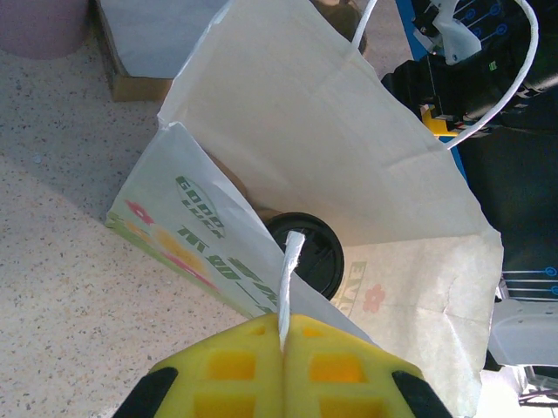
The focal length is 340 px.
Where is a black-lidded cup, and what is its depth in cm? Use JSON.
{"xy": [307, 255], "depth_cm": 29.5}
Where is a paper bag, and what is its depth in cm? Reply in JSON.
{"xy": [288, 113], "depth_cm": 24.8}
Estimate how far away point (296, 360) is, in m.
0.07
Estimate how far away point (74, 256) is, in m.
0.32
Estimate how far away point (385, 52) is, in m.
0.62
